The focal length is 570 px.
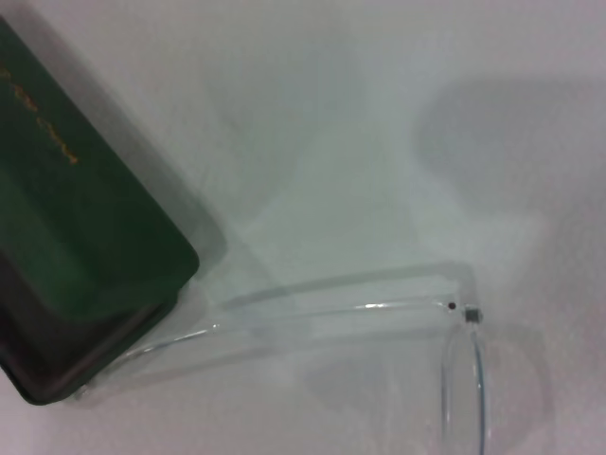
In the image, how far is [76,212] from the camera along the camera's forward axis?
6.35 inches

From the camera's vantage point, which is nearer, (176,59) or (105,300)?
(105,300)

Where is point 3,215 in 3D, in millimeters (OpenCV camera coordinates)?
(-80, -4, 152)

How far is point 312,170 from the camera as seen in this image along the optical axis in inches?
8.98

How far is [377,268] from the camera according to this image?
21.9 centimetres

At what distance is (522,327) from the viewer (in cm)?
21.2

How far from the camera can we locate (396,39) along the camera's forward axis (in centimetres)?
23.8

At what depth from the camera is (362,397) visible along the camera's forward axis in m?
0.209

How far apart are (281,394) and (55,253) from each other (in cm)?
9.9

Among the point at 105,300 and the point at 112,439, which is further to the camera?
the point at 112,439

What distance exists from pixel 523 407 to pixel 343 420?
6.4 centimetres

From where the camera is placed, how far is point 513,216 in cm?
22.1

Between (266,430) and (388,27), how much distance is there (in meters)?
0.166

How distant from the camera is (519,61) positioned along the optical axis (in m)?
0.234

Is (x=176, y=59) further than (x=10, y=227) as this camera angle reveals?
Yes

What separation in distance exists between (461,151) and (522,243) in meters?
0.042

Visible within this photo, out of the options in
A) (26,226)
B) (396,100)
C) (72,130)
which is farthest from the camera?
(396,100)

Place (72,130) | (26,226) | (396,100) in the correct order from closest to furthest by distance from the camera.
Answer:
(26,226) → (72,130) → (396,100)

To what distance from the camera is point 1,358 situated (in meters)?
0.209

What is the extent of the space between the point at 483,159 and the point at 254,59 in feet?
0.333

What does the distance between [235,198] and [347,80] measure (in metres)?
0.067

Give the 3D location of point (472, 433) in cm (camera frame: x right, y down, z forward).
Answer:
(5.8, 7.3, 20.5)

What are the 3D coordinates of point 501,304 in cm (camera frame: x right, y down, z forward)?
(7.1, 2.8, 21.4)
